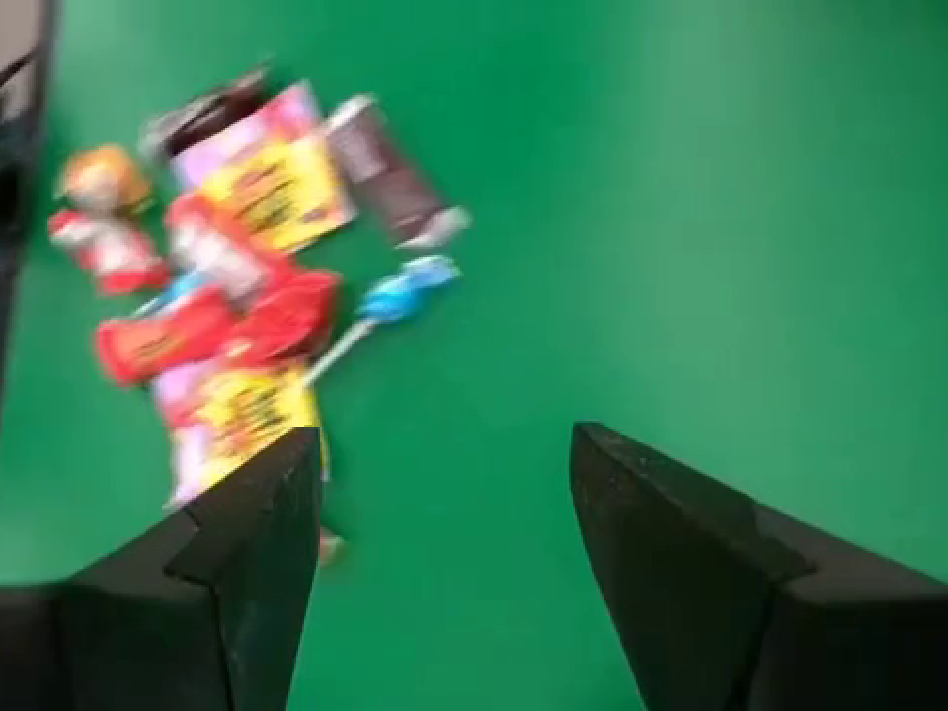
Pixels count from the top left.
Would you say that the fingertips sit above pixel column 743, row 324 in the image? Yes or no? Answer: no
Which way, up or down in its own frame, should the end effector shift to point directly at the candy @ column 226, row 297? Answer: down
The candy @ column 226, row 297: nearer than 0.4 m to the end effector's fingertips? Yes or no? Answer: yes
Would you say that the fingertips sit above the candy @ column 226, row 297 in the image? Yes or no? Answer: no
